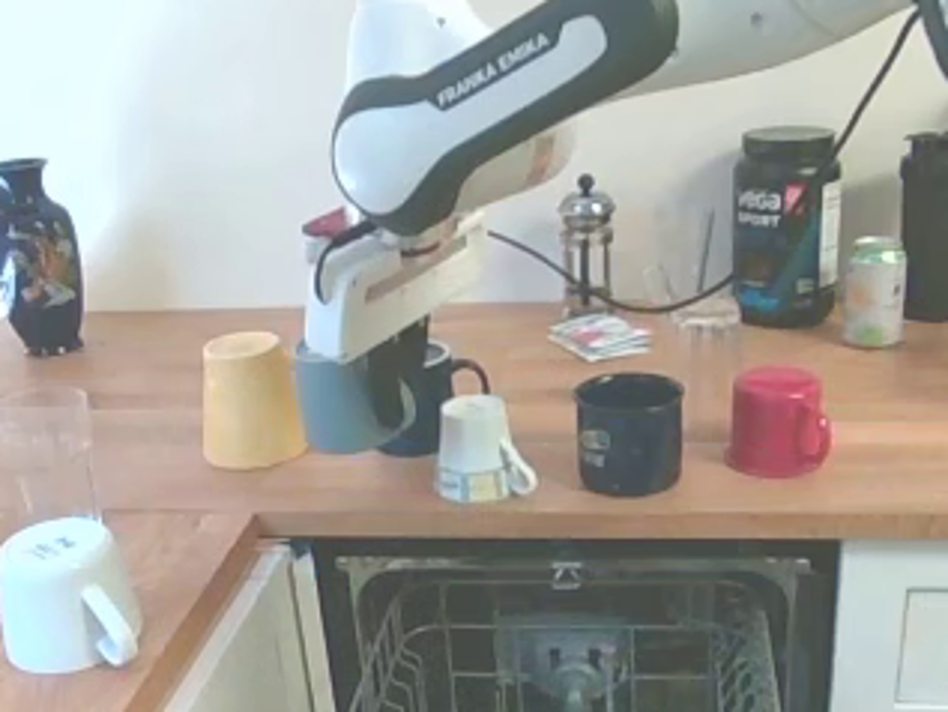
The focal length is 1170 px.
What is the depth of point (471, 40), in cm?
78.9
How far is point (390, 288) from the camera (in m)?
0.897
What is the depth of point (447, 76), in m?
0.683
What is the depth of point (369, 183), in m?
0.734
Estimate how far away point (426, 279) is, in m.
0.936
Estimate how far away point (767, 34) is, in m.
0.609
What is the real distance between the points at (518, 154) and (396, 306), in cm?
19.0
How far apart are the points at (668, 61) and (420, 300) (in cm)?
35.8
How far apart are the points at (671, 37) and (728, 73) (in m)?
0.048
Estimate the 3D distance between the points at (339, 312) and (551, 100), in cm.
26.8
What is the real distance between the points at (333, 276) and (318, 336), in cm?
5.0
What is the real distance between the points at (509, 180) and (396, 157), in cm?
9.4
